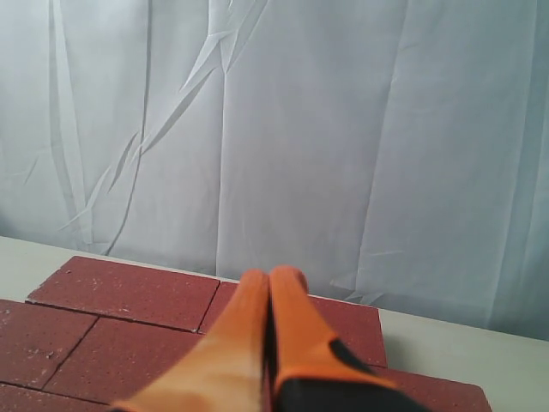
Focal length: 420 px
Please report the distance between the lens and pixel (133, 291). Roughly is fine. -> Maybe 60 cm.
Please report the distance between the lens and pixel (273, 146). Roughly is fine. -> Maybe 66 cm.
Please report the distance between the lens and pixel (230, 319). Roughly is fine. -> Maybe 9 cm.
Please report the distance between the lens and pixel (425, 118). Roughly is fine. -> Maybe 60 cm.
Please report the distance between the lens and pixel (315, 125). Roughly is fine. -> Maybe 63 cm.
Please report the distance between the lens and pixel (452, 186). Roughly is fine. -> Maybe 62 cm.
